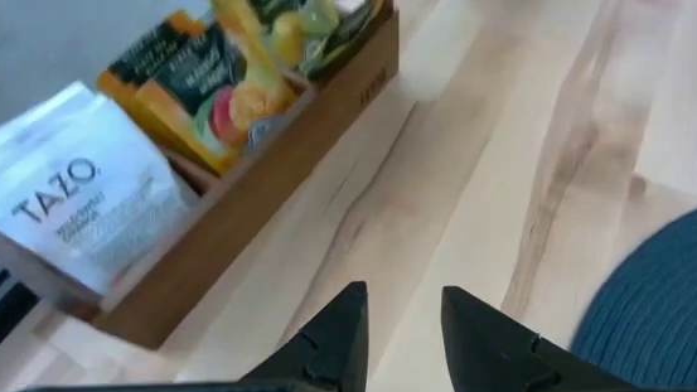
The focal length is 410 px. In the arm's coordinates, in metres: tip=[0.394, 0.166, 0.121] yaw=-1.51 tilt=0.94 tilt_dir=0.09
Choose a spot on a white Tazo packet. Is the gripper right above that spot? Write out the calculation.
White Tazo packet: at (74, 207)
Where the gripper would land: (404, 390)
Offset right in the image ~ -0.141 m
Offset up in the image ~ 0.062 m
Image right, in the arm's axes = (cos(yaw), sin(yaw)) = (cos(-1.51), sin(-1.51)) = (0.061, -0.998)
Image up, in the arm's axes = (-sin(yaw), cos(yaw)) = (0.998, 0.061)
Move = offset right * image right + offset up * image up = -0.141 * (0.061, -0.998) + 0.062 * (0.998, 0.061) = (0.053, 0.144) m
Target = tip + move = (0.394, 0.166) + (0.053, 0.144) = (0.447, 0.310) m
Length of the move = sqrt(0.053**2 + 0.144**2) = 0.153 m
Lined up (within 0.02 m)? 0.153 >= 0.02, so no
